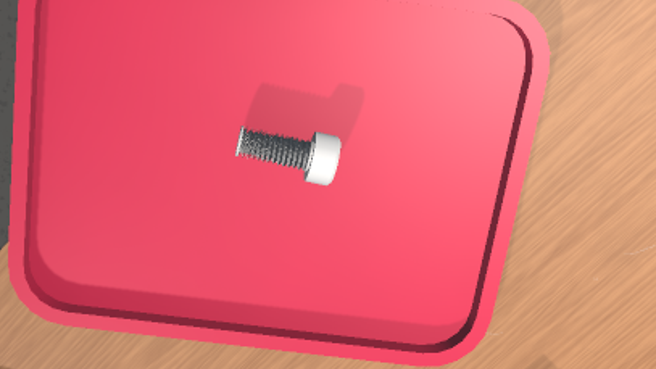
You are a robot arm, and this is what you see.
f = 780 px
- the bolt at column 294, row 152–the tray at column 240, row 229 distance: 5 cm
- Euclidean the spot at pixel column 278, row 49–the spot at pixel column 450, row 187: 11 cm
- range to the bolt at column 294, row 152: 38 cm
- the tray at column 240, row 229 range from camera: 40 cm
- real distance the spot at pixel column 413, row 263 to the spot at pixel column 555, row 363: 10 cm
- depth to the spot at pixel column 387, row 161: 40 cm
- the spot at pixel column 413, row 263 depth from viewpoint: 42 cm
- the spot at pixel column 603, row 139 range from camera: 41 cm
